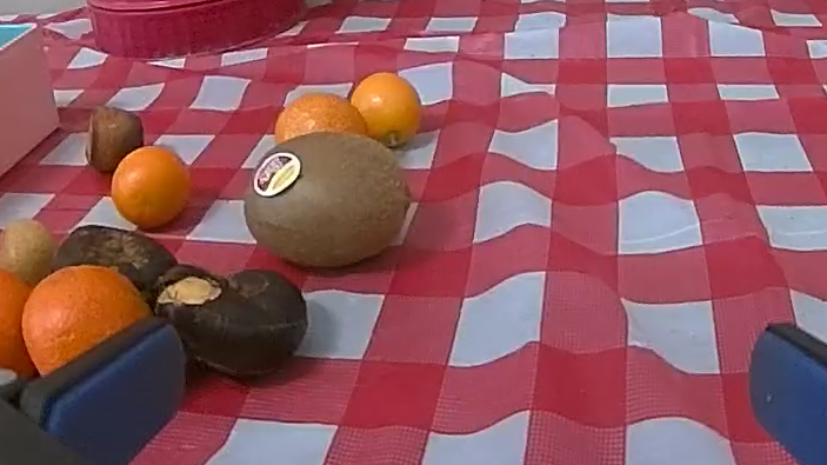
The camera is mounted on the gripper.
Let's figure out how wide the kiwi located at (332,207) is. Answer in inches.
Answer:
2.0in.
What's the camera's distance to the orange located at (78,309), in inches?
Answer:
8.6in.
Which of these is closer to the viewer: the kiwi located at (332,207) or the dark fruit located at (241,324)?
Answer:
The dark fruit.
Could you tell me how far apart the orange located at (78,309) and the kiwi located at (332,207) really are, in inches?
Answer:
3.5in.
